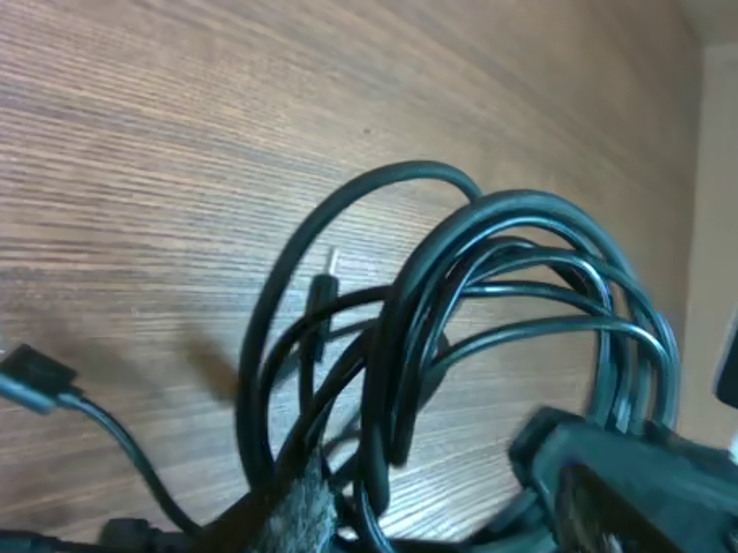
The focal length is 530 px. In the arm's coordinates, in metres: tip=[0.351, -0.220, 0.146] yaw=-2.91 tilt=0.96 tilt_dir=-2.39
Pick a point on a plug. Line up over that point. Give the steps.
Plug: at (31, 381)
Spot straight below the gripper: (114, 369)
Error right in the image ≈ -0.026 m
Error up in the image ≈ 0.000 m
Image right, in the arm's axes = (cos(yaw), sin(yaw)) = (cos(-2.91), sin(-2.91)) = (-0.973, -0.230)
Image up, in the arm's axes = (-sin(yaw), cos(yaw)) = (0.230, -0.973)
Move = error right × image right + error up × image up = -0.026 × (-0.973, -0.230) + 0.000 × (0.230, -0.973) = (0.025, 0.006) m
New position = tip + move = (0.351, -0.220) + (0.025, 0.006) = (0.376, -0.214) m
Distance to move = √(0.025² + 0.006²) = 0.026 m
Already lined up (within 0.02 m)? 0.026 ≥ 0.02, so no
